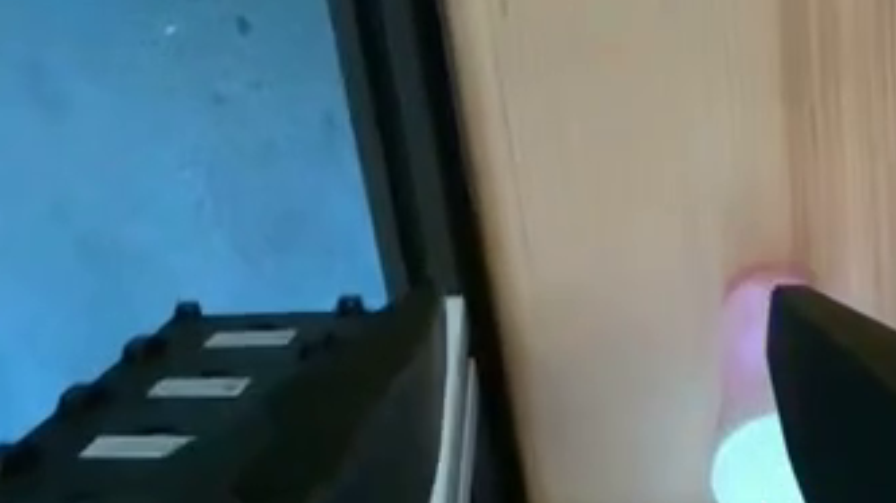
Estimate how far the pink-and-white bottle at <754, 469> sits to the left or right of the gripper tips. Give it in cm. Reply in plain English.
2.5 cm to the right to line up with the pink-and-white bottle at <754, 469>.
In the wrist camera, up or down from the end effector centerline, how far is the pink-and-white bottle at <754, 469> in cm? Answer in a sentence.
Shift 4.5 cm down to line up.
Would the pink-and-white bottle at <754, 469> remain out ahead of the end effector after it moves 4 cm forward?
No
